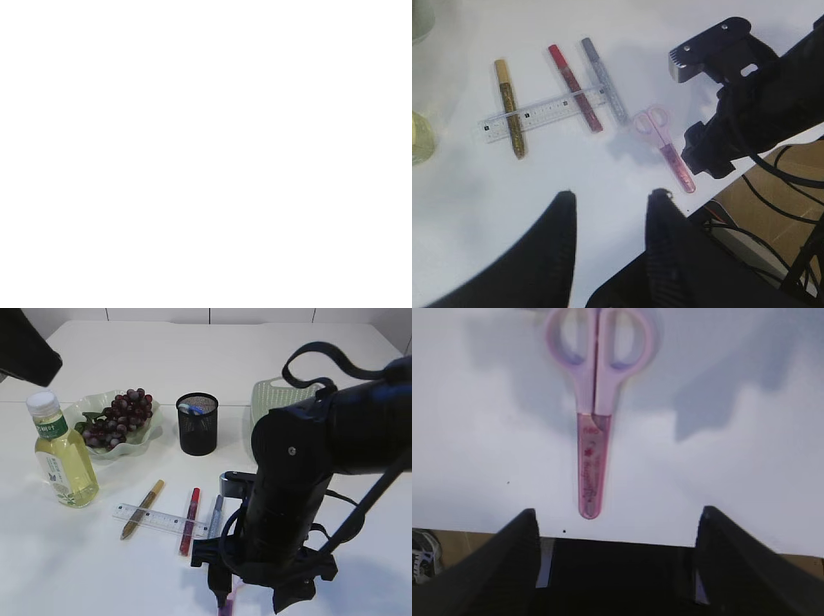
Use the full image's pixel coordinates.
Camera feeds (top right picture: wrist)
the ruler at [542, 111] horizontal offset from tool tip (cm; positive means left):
+8.5
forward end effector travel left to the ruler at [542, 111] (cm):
33.0
